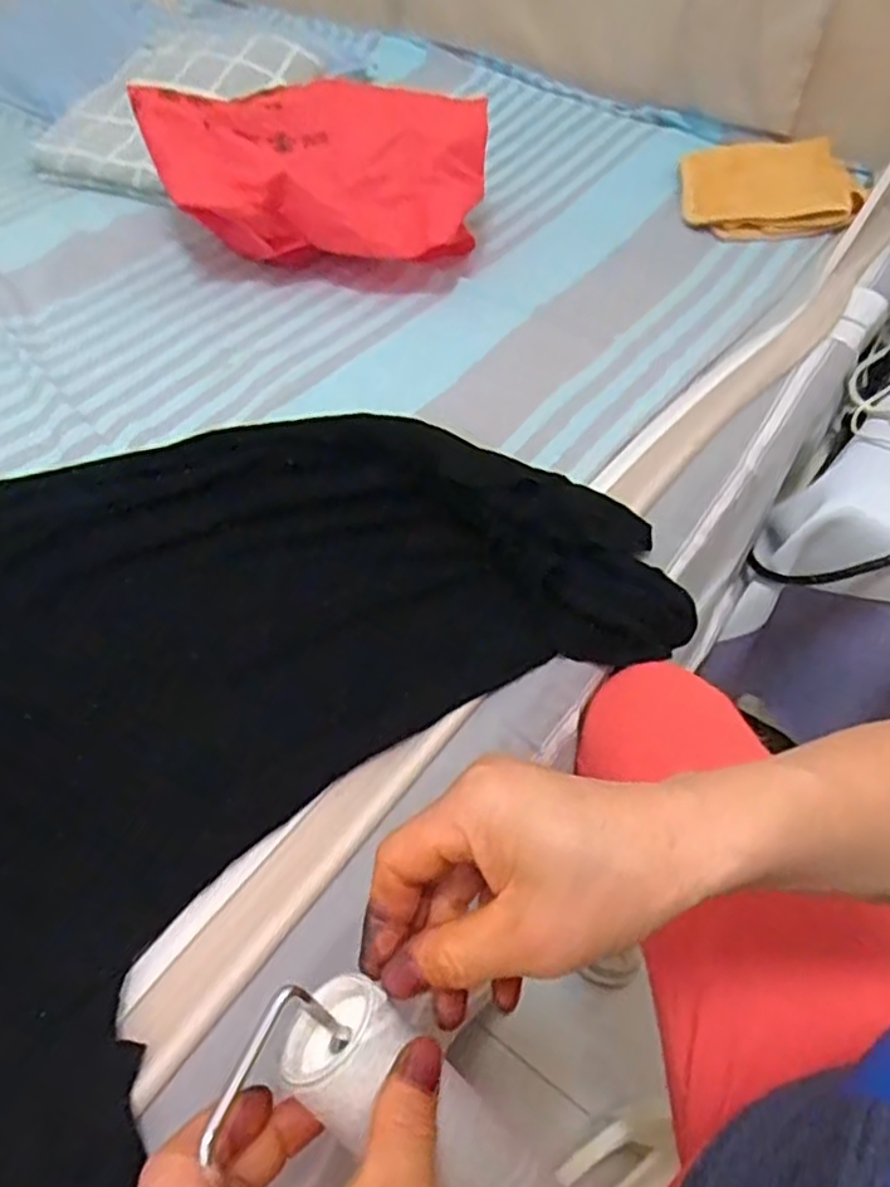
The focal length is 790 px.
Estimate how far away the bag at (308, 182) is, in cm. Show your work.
Endpoints: (142, 137), (489, 133)
Real span ≈ 36.6 cm
Span in the image = √((489 − 142)² + (137 − 133)²) = 347 px
Depth = focal length × real span ÷ span in the image = 790 × 36.6 ÷ 347 = 83.3 cm
